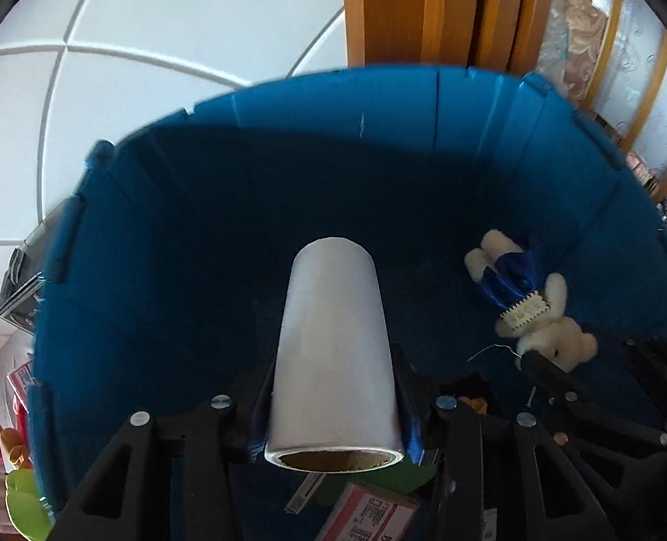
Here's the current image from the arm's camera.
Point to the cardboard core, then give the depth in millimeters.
(334, 357), 93mm
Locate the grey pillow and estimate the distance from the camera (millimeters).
This photo doesn't show any grey pillow.
